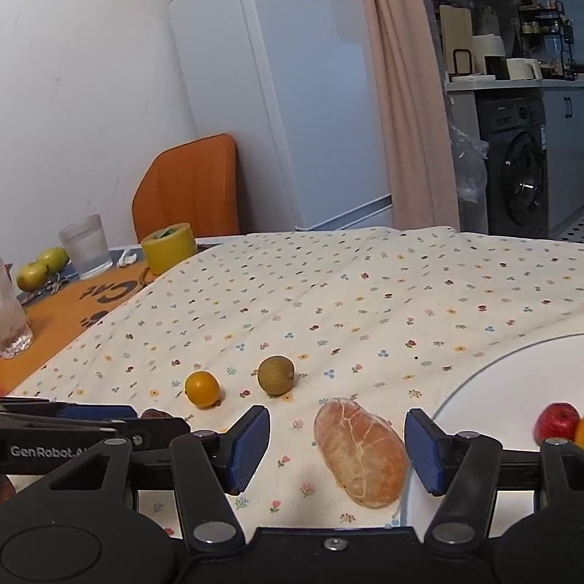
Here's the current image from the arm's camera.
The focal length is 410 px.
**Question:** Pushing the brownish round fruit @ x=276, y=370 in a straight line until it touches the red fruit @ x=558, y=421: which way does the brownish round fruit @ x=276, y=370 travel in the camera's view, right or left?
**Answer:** Right.

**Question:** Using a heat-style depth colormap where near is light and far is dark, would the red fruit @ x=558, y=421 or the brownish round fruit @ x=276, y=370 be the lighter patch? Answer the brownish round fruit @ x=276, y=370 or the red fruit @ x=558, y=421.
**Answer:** The red fruit.

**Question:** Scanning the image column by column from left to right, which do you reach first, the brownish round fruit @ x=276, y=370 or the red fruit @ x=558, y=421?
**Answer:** The brownish round fruit.

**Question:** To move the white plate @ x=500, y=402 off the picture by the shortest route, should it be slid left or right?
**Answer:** Right.

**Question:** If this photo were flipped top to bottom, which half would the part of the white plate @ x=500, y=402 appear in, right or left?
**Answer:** Right.

